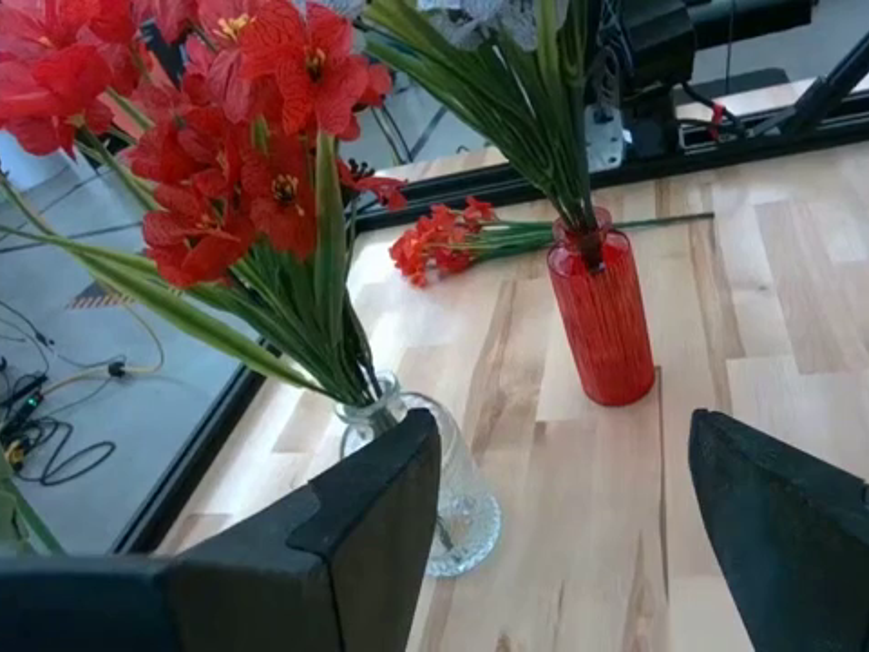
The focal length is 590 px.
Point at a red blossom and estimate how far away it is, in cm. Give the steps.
Pixel: (297, 53)
Opposite edges: (244, 65), (367, 70)
Size in the image = √((367 - 244)² + (70 - 65)²) = 123 px
True size ≈ 3.1 cm
Depth = focal length × true size / size in the image = 590 × 3.1 / 123 = 14.9 cm
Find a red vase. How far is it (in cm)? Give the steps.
Pixel: (591, 256)
Opposite edges: (564, 318), (641, 299)
Size in the image = √((641 - 564)² + (318 - 299)²) = 79 px
True size ≈ 4.9 cm
Depth = focal length × true size / size in the image = 590 × 4.9 / 79 = 36.6 cm
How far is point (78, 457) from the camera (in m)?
2.065
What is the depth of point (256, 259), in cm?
19.6
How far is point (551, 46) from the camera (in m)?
0.261
